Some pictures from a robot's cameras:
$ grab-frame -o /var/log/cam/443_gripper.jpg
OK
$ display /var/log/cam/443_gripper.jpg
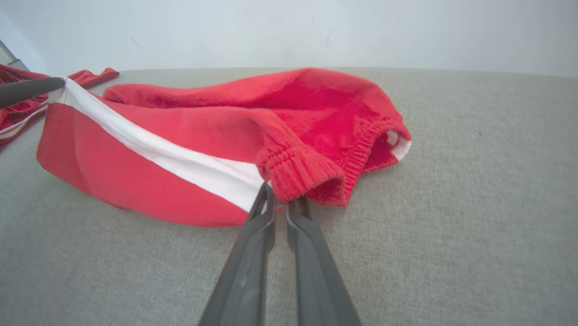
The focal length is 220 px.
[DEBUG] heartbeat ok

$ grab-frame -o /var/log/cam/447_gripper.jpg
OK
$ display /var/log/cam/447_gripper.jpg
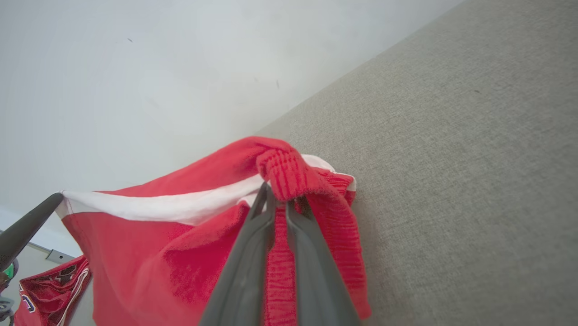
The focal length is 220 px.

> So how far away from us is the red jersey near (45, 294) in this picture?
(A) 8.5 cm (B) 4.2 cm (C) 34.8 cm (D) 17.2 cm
C
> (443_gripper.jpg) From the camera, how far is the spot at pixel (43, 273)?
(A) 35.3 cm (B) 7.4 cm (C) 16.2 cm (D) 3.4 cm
C
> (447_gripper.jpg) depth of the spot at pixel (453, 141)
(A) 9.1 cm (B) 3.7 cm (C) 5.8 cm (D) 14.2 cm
D
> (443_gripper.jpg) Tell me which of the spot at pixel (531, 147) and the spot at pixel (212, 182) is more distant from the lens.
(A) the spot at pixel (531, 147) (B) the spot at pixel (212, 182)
A
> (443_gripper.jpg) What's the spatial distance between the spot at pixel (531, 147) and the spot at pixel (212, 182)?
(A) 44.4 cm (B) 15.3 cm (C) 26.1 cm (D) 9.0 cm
C
